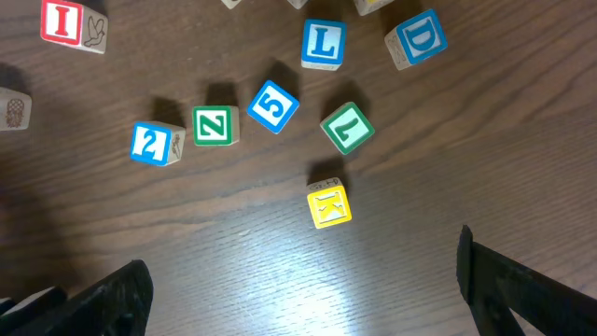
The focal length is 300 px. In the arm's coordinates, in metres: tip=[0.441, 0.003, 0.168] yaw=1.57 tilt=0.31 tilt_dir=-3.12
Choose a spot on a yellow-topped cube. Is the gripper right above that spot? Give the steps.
Yellow-topped cube: pixel (326, 197)
Where the gripper would land: (297, 182)
Offset right in the image ≈ 0.024 m
Offset up in the image ≈ -0.007 m
Image right, in the arm's axes = (cos(yaw), sin(yaw)) = (cos(1.57), sin(1.57)) = (0.001, 1.000)
Image up, in the arm's axes = (-sin(yaw), cos(yaw)) = (-1.000, 0.001)
Move = offset right * image right + offset up * image up = 0.024 * (0.001, 1.000) + (-0.007) * (-1.000, 0.001) = (0.007, 0.024) m
Goal = tip + move = (0.441, 0.003) + (0.007, 0.024) = (0.448, 0.027) m
Length of the move = sqrt(0.007^2 + 0.024^2) = 0.025 m
Lined up (within 0.02 m)? 0.025 >= 0.02, so no
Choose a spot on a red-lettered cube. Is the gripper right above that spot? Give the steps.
Red-lettered cube: pixel (73, 24)
Where the gripper would land: (297, 182)
Offset right in the image ≈ -0.165 m
Offset up in the image ≈ 0.122 m
Image right, in the arm's axes = (cos(yaw), sin(yaw)) = (cos(1.57), sin(1.57)) = (0.001, 1.000)
Image up, in the arm's axes = (-sin(yaw), cos(yaw)) = (-1.000, 0.001)
Move = offset right * image right + offset up * image up = -0.165 * (0.001, 1.000) + 0.122 * (-1.000, 0.001) = (-0.122, -0.165) m
Goal = tip + move = (0.441, 0.003) + (-0.122, -0.165) = (0.319, -0.162) m
Length of the move = sqrt((-0.122)^2 + (-0.165)^2) = 0.205 m
Lined up (within 0.02 m)? 0.205 >= 0.02, so no
